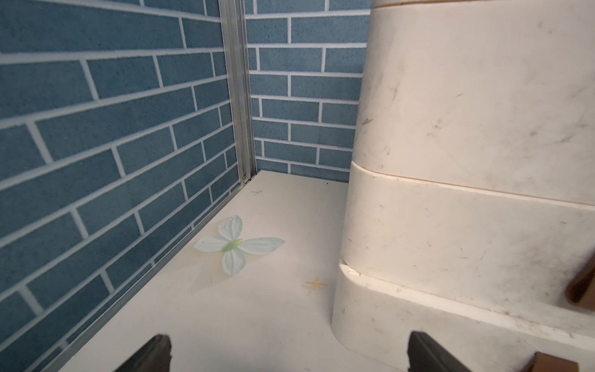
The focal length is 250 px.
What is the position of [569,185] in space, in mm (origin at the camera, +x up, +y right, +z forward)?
(0, 132, 125)

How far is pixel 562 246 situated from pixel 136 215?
404 mm

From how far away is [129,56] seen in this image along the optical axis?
0.287 m

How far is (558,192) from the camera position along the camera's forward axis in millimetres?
127

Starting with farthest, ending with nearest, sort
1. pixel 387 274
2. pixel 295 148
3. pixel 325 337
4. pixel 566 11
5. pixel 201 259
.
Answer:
pixel 295 148 → pixel 201 259 → pixel 325 337 → pixel 387 274 → pixel 566 11

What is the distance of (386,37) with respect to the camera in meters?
0.128

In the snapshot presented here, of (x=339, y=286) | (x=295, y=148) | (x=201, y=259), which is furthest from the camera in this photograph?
(x=295, y=148)

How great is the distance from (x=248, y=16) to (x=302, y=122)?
0.659ft

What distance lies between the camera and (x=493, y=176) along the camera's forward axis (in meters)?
0.134

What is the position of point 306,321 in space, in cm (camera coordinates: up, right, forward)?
(-12.7, 0.9, 24.3)

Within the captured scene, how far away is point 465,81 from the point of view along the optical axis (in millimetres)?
123

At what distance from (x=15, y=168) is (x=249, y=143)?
372 mm

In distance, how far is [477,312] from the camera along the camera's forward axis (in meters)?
0.162

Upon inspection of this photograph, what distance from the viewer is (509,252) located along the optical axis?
5.72 inches

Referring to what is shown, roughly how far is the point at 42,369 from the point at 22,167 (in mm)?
196

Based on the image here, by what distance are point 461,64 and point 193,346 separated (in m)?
0.278

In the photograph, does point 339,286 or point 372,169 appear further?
point 339,286

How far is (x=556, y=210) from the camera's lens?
13.0cm

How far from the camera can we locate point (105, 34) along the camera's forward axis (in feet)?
0.848

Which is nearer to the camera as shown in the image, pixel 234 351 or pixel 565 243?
pixel 565 243

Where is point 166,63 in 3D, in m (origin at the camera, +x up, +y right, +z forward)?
(0.156, -0.180, 0.338)

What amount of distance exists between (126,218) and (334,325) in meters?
0.281

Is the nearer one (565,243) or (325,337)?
(565,243)
